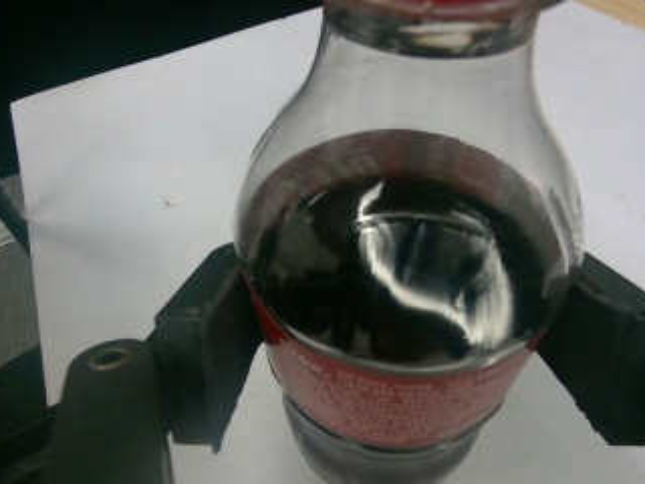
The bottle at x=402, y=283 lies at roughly 2.5 inches from the camera.
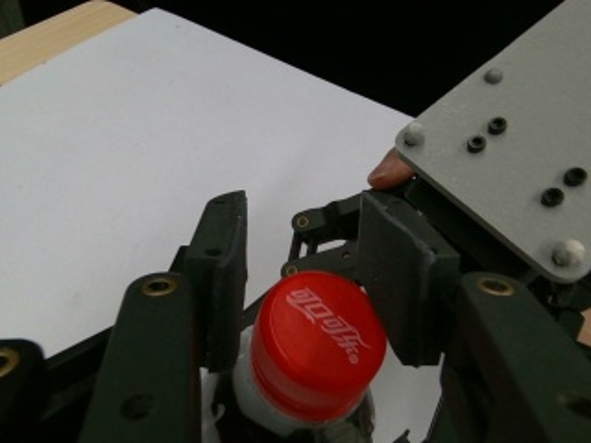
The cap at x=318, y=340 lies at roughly 3.9 inches from the camera.
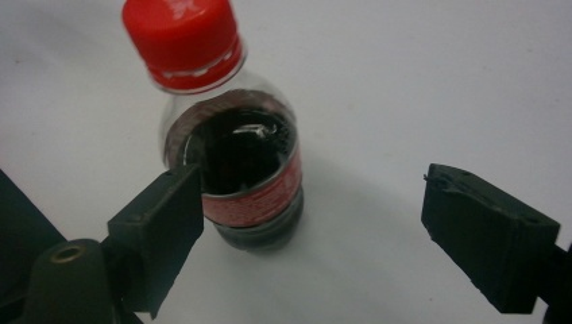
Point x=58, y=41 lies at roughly 14.2 inches from the camera.
